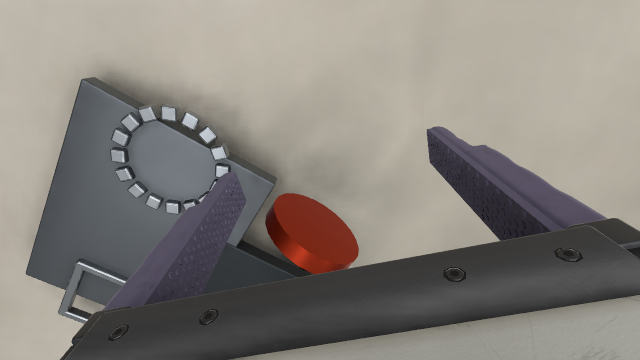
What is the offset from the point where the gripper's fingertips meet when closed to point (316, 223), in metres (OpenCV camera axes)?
(-0.010, 0.039, 0.003)

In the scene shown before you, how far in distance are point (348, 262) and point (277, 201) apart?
6.1 cm

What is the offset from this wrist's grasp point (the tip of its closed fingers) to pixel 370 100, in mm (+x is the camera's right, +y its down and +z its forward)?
(30, -51, 25)

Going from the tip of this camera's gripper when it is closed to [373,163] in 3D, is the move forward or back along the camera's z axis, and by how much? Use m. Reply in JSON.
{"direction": "forward", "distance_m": 0.046}

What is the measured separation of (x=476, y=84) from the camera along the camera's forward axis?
0.746 feet

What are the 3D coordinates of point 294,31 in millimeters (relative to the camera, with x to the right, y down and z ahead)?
(-18, -103, 213)

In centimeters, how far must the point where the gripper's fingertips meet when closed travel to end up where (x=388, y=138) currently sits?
6.4

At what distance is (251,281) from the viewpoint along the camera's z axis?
0.28 meters

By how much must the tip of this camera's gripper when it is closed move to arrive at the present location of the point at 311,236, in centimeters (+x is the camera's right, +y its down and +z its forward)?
(-1.3, 4.5, -1.4)

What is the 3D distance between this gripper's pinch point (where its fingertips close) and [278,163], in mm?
63

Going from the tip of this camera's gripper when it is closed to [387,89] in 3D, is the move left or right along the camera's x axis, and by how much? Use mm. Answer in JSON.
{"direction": "right", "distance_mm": 42}

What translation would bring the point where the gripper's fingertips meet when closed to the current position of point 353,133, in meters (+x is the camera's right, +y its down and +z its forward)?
(0.019, -0.028, 0.035)

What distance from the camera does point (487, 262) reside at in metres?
0.07

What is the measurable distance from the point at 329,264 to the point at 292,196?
62 mm

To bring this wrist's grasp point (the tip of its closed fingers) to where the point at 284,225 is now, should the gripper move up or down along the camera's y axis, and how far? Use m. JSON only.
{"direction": "down", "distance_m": 0.037}

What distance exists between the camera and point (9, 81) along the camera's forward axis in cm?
22.8

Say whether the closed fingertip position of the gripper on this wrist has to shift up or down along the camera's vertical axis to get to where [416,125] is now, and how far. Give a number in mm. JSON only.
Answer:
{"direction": "up", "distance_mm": 34}

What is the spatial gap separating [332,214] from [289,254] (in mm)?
64

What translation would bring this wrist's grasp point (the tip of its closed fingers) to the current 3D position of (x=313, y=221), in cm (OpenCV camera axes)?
(-1.2, 3.7, 0.3)

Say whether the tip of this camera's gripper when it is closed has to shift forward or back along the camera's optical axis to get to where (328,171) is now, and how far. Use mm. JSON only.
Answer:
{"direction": "forward", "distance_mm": 49}
